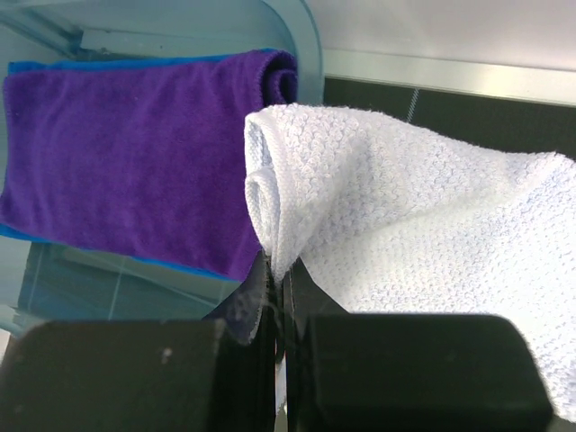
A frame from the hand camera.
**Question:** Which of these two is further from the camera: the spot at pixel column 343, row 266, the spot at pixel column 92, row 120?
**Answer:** spot at pixel column 92, row 120

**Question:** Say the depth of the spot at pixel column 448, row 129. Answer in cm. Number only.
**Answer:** 23.1

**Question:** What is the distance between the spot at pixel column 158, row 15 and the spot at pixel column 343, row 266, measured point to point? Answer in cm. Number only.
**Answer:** 23.6

